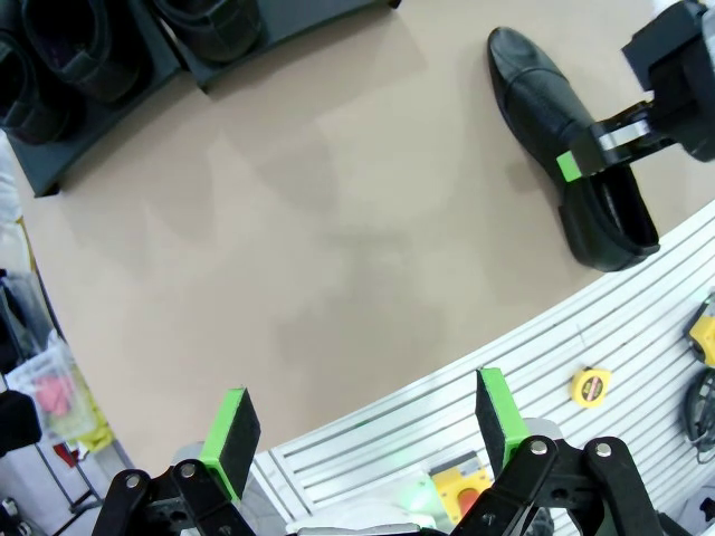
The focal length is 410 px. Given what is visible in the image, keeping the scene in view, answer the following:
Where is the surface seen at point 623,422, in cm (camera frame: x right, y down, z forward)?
(43.8, 24.6, 54.1)

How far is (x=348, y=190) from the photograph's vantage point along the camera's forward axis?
1.288 feet

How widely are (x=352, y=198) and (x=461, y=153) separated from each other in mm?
120

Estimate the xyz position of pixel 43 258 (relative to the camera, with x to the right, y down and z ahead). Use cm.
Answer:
(-39.4, -1.9, 39.7)

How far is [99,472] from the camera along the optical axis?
118.8 cm

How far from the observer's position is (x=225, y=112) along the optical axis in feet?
1.278

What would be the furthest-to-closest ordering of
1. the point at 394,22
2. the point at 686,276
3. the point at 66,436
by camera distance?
the point at 66,436, the point at 686,276, the point at 394,22

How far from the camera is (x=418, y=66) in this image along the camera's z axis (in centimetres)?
38.6

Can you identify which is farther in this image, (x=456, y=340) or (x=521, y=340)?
(x=521, y=340)

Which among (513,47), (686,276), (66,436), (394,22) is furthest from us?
(66,436)

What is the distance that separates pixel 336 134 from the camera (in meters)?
0.390

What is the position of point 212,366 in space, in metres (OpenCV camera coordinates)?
(-0.154, 0.098, 0.402)

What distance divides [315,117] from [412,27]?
0.151 metres

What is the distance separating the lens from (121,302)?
40.0 cm

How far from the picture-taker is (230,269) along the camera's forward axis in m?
0.397

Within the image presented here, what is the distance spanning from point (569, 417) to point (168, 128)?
671mm

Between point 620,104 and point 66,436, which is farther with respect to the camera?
point 66,436

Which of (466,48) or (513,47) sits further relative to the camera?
(466,48)

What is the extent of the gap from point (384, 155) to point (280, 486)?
19.15 inches

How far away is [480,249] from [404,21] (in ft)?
0.858

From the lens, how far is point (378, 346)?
400mm

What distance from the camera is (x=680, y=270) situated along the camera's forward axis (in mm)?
527

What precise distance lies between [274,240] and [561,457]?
0.345 metres
